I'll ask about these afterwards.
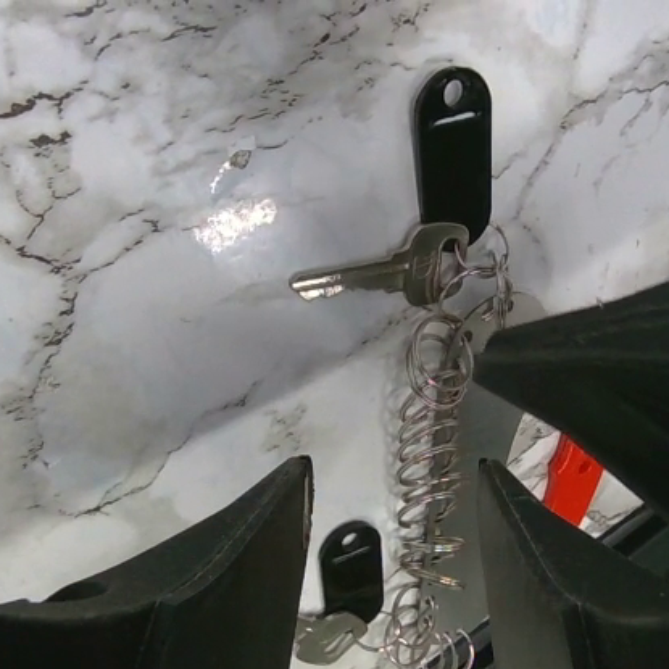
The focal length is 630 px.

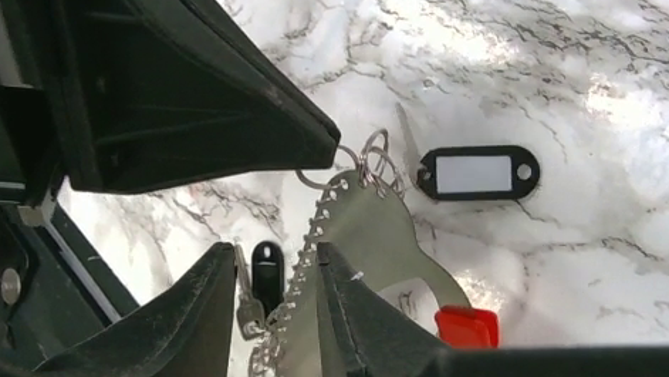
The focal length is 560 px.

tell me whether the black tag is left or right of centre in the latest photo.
Right.
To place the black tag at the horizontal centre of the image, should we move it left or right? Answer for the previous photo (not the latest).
Left.
